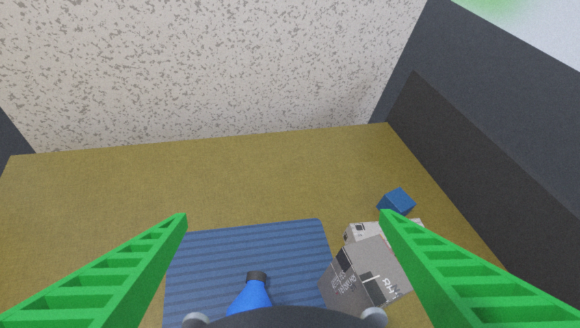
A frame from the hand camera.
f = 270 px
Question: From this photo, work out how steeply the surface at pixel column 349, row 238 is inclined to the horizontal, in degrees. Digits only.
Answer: 90

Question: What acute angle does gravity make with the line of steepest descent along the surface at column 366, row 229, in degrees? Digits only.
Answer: 90

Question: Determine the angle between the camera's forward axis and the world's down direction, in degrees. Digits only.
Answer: 43

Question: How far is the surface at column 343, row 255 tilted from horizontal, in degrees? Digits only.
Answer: 89

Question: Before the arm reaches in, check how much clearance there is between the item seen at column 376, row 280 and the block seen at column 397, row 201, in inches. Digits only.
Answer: 5.9

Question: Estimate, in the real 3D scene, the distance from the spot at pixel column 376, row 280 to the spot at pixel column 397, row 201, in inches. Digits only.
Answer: 9.9

